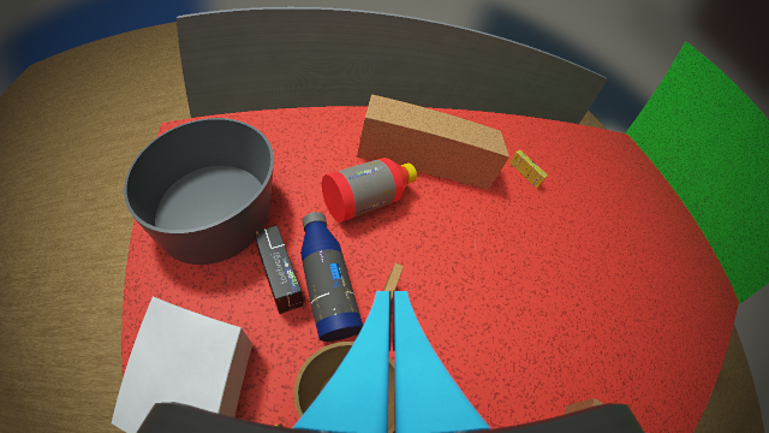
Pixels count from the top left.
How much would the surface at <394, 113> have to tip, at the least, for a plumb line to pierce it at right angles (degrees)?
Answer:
0
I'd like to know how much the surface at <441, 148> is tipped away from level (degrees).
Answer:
90
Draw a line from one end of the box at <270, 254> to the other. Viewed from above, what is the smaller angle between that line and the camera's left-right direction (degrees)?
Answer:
62
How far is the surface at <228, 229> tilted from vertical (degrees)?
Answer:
6
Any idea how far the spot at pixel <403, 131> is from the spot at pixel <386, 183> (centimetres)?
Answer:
10.5
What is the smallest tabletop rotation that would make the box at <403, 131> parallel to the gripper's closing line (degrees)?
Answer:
5
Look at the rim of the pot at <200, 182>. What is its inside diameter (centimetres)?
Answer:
18.8
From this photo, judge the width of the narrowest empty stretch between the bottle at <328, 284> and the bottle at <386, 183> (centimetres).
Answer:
1.9
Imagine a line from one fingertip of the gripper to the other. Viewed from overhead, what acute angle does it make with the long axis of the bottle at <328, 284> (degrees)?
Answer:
71
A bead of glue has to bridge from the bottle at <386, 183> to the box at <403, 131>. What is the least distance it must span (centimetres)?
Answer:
3.3
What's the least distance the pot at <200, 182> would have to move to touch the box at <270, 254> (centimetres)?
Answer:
1.0
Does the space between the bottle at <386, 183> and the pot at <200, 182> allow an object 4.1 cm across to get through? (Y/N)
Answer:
Y
